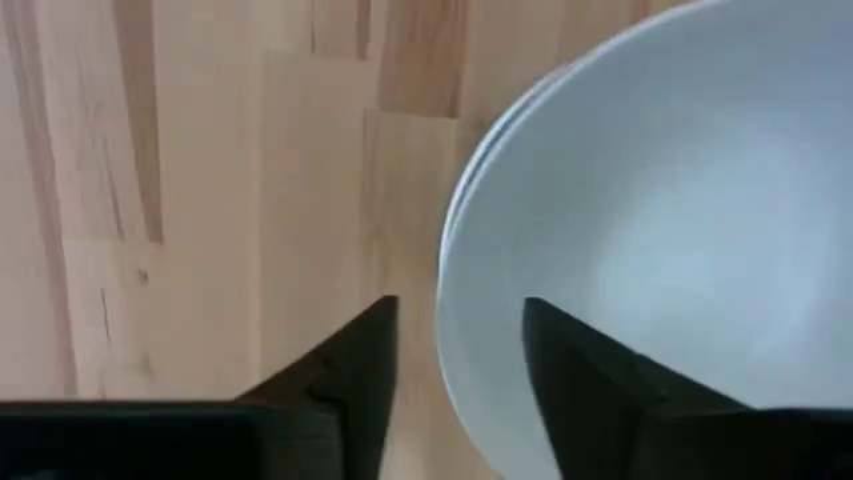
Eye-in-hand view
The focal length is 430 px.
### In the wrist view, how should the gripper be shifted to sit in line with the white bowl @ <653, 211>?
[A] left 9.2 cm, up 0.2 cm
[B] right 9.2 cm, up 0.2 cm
B

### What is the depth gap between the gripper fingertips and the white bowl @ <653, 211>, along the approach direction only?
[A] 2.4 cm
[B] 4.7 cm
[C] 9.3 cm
C

